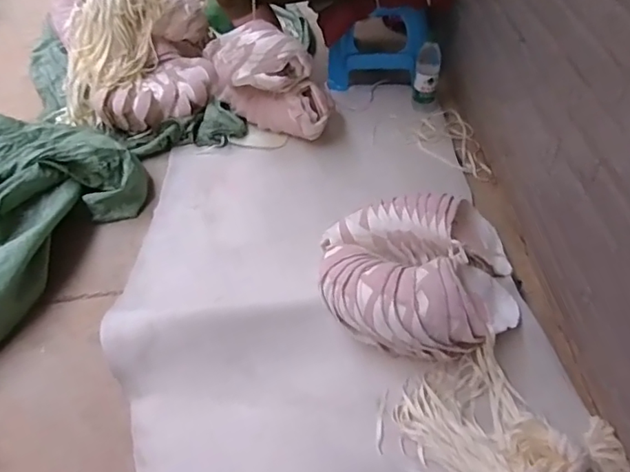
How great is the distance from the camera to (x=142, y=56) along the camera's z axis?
1.487m

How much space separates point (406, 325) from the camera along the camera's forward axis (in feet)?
2.858

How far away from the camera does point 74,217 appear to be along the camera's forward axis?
1.288 metres

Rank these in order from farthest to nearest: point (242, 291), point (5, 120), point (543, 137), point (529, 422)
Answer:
point (5, 120) → point (242, 291) → point (543, 137) → point (529, 422)

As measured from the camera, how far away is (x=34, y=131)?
4.510 ft

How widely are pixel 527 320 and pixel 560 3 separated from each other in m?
0.578

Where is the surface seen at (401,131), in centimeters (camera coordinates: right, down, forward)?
(23.9, -28.7, 142.3)

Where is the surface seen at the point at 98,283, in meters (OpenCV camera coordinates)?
(-0.488, 0.106, 1.197)

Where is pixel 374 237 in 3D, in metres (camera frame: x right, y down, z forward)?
(0.122, 0.002, 1.046)

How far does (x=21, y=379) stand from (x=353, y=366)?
643 millimetres

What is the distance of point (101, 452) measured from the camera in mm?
899

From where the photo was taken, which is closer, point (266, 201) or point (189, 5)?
point (266, 201)

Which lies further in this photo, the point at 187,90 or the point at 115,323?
the point at 187,90

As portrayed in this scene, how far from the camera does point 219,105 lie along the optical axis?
1500 millimetres

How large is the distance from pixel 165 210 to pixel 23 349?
1.457 ft

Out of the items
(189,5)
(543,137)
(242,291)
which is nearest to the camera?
(543,137)

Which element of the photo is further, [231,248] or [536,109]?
[231,248]

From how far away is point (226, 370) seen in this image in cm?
99.3

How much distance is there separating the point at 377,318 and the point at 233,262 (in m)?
0.423

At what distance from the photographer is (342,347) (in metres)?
1.010

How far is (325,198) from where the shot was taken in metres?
1.333

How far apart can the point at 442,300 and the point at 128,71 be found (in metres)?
1.113

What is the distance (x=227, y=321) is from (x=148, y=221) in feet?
1.374
